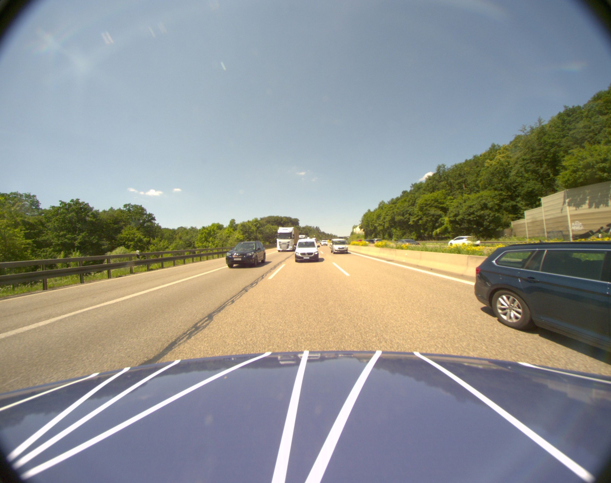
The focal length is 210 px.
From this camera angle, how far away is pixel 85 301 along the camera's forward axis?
6.73 meters

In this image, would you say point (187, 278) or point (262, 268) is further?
point (262, 268)

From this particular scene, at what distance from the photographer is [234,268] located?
14153 millimetres

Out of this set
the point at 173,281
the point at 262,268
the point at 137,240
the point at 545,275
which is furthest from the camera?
the point at 137,240

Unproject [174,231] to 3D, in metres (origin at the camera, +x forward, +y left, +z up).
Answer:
(65.42, 40.30, 3.70)

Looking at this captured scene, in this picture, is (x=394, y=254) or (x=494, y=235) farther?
(x=494, y=235)

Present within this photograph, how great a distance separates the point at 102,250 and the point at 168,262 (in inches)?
2007

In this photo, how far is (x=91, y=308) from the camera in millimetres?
5947

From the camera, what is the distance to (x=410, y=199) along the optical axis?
58516 millimetres

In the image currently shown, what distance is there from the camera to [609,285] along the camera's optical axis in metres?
2.43

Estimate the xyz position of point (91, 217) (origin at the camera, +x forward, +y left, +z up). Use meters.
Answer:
(53.86, 54.02, 6.70)

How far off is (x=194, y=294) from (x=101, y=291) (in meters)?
4.12

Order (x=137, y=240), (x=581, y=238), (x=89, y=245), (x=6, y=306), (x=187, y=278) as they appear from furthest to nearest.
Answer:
(x=137, y=240) → (x=89, y=245) → (x=581, y=238) → (x=187, y=278) → (x=6, y=306)

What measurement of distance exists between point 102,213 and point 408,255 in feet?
273

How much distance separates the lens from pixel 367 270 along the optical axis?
12.0m

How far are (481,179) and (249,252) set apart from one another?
5809 centimetres

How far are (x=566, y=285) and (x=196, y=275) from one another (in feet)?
43.0

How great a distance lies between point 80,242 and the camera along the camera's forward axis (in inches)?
1887

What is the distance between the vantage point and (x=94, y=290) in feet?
27.6

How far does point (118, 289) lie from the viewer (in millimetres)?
8413

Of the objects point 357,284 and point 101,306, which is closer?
point 101,306

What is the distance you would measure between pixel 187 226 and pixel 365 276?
81706mm

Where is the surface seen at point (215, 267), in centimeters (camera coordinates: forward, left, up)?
(1497, 636, -166)
